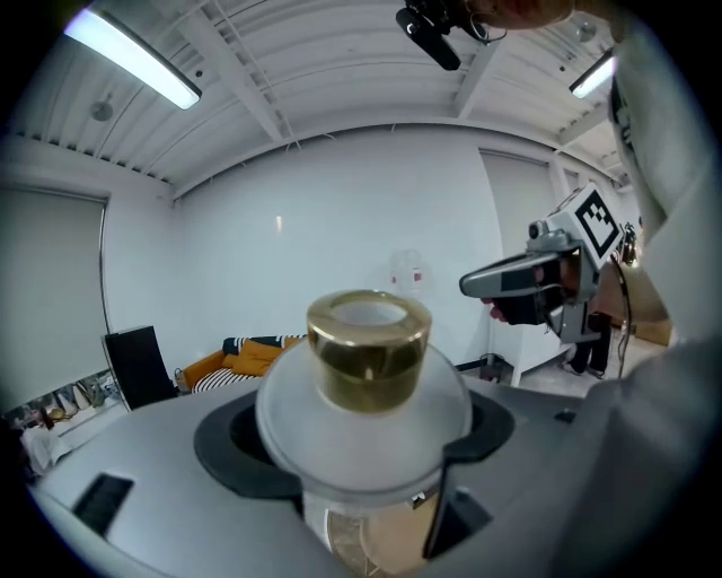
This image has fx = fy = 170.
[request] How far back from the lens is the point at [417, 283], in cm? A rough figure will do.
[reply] approx. 137 cm
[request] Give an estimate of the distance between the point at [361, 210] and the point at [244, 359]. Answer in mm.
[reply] approx. 1970 mm
